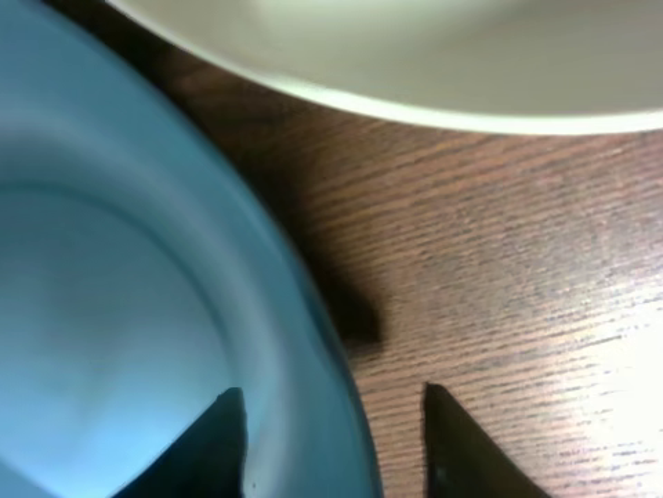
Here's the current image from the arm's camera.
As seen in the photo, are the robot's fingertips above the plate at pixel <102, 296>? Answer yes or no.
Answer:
No.
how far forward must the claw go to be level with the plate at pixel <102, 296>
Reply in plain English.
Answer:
Only counting the approach direction, the plate at pixel <102, 296> is forward of the fingertip plane by 35 millimetres.
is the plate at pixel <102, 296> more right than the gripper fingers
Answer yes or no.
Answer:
No.
